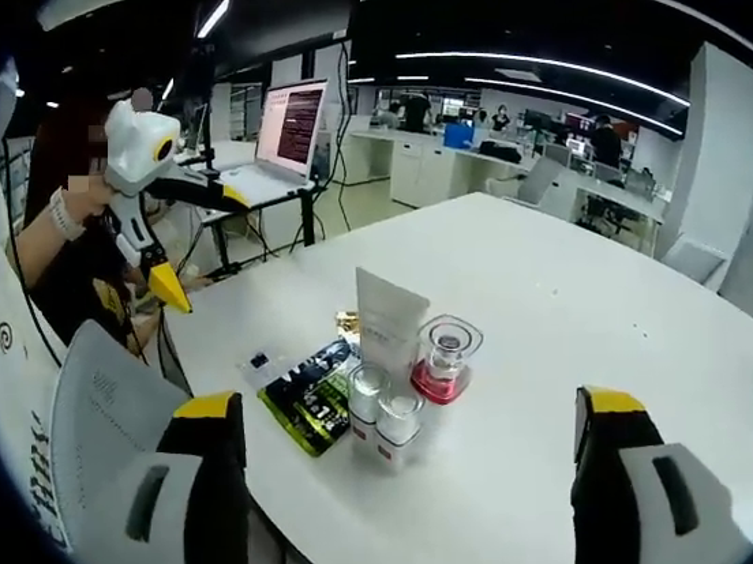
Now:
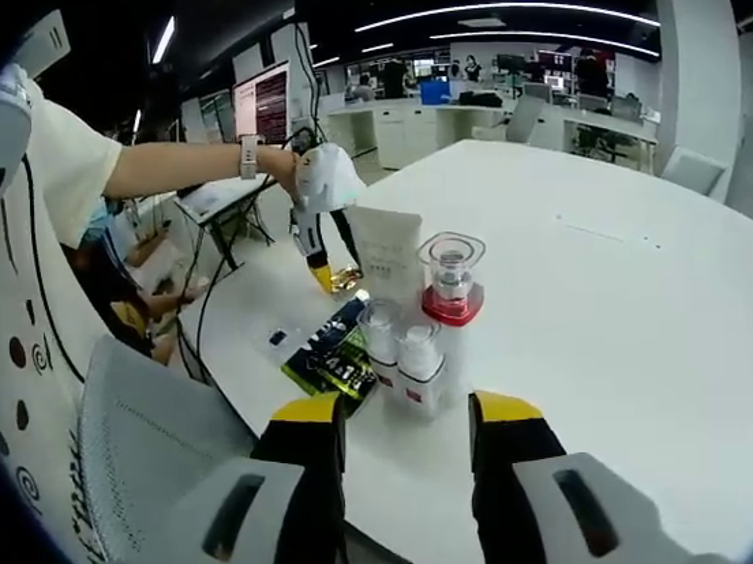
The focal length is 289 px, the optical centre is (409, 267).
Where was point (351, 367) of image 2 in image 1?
[327, 407]
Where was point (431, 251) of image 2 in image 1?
[431, 333]
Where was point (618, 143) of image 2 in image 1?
[625, 217]
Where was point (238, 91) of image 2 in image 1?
[270, 95]
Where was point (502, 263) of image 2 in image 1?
[491, 332]
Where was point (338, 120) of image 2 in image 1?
[359, 142]
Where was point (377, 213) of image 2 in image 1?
[385, 284]
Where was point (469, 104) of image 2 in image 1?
[489, 154]
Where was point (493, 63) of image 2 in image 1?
[519, 116]
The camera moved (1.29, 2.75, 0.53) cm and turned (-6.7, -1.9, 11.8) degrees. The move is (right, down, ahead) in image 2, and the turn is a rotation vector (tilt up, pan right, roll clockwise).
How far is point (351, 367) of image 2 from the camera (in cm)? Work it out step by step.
In image 1: (327, 407)
Lens distortion: too large to triangulate
Depth by eye ≈ 30.0 cm
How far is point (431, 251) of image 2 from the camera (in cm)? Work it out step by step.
In image 1: (431, 333)
Lens distortion: small
Without the rotation = (431, 333) rotated by (6.7, 1.9, -11.8) degrees = (450, 292)
Shift in y = 292 - 251 = 41 px
Pixels from centre = 292 - 267 = 25 px
Depth = (focal length · move down - pixels from centre · move ahead) / shift = (289 · 2.75 - 25 · 0.53) / 41 = (794.75 - 13.25) / 41 = 781.5 / 41 = 19.1 cm
